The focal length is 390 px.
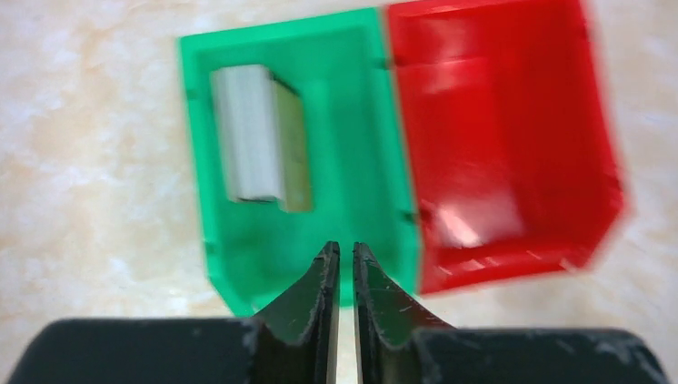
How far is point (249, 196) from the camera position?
0.804 feet

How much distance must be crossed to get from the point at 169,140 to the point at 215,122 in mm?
80

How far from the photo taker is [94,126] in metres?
0.308

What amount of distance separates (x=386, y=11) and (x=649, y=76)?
0.753 ft

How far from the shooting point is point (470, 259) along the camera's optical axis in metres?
0.250

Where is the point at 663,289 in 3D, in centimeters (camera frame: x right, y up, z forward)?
(24.7, -7.4, 28.9)

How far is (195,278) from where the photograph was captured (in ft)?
0.974

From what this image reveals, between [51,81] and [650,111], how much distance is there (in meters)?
0.470

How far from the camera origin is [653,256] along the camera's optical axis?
29.2cm

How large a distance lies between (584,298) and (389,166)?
0.196 m

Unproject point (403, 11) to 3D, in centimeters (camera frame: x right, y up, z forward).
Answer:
(3.7, 10.4, 22.7)

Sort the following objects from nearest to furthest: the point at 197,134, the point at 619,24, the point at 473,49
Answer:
the point at 197,134 → the point at 473,49 → the point at 619,24

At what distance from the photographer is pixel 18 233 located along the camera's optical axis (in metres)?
0.302

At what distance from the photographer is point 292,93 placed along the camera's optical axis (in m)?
0.289

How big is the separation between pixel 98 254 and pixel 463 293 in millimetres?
279

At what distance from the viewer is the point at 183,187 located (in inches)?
11.92

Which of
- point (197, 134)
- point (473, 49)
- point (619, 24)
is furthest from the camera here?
point (619, 24)

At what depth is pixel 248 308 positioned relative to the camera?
0.807ft

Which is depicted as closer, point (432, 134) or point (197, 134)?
point (197, 134)

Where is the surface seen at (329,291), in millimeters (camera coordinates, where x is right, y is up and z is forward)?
(-2, -25, 97)

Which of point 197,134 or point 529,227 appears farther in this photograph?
point 529,227

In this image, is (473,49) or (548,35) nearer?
(548,35)

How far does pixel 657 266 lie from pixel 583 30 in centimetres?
19.3
